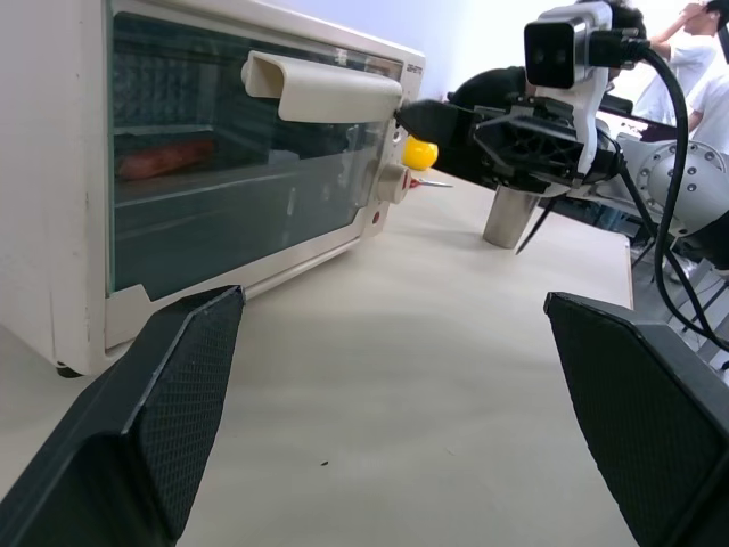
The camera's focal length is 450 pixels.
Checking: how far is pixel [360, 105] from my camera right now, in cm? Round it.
27
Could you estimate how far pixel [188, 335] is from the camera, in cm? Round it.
7
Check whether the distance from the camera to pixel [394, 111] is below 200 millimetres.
No
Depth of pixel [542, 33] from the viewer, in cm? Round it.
26
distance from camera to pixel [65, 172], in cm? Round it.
16
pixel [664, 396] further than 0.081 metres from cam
No
